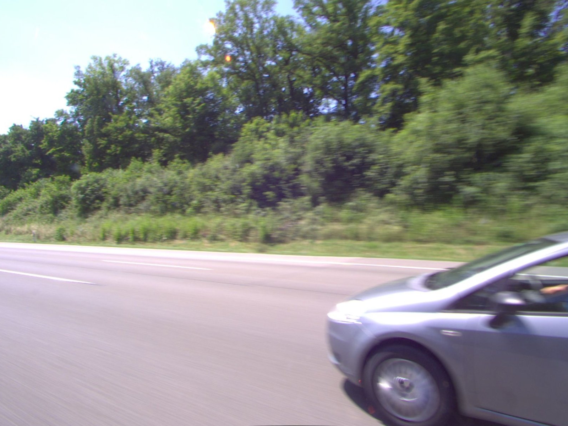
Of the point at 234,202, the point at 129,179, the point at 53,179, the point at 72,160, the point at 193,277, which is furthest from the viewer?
the point at 72,160

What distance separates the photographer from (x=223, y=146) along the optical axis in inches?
1692

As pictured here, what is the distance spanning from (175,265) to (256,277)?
4.48 metres

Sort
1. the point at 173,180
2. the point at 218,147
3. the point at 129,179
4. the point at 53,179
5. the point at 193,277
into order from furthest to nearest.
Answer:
the point at 53,179, the point at 218,147, the point at 129,179, the point at 173,180, the point at 193,277

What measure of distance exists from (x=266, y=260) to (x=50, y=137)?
59.7m

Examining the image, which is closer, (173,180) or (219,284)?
(219,284)

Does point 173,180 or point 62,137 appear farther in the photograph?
point 62,137

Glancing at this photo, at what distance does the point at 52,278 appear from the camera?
9874mm

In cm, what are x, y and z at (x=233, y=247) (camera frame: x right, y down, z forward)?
(-335, 222, 2296)

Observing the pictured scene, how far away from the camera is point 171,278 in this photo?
9.78 meters

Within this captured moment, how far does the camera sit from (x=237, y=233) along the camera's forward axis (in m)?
24.5

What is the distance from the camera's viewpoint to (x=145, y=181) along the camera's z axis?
116ft

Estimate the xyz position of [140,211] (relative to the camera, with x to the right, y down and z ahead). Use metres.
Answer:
(-13.55, -0.10, 33.11)

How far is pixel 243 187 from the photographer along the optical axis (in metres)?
28.1

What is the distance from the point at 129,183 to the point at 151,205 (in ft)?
21.0

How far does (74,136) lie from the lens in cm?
5929

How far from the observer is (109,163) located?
5269 centimetres

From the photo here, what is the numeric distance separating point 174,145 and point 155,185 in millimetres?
13370

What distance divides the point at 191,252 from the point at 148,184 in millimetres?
18102

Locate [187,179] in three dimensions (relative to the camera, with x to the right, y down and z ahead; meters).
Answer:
(-9.37, -3.14, 33.89)

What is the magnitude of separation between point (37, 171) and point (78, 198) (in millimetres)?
27078

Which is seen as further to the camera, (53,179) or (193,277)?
(53,179)

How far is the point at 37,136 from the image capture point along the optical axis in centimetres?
6111
